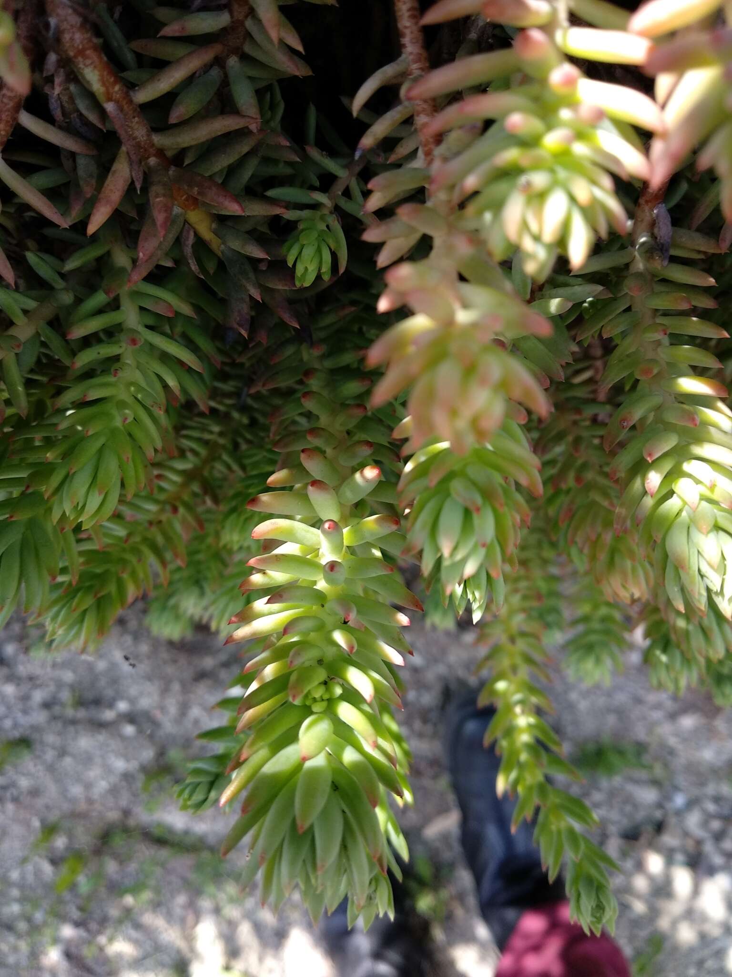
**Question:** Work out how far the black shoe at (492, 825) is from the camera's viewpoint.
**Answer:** 83.4cm.

